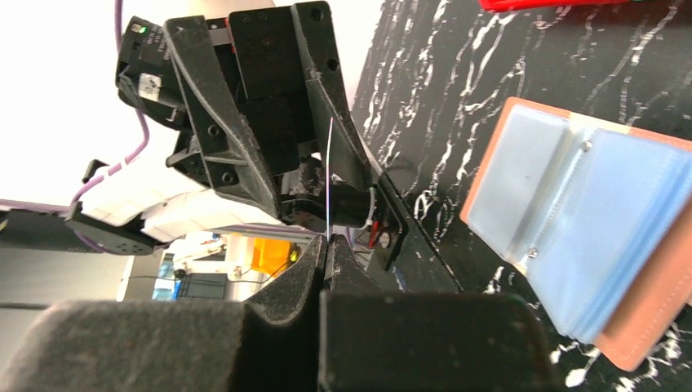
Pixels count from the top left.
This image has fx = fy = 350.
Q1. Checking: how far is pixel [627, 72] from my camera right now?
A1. about 189mm

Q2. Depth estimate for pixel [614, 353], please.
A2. about 167mm

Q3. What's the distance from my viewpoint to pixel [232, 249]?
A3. about 1136mm

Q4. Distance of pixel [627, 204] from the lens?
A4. about 155mm

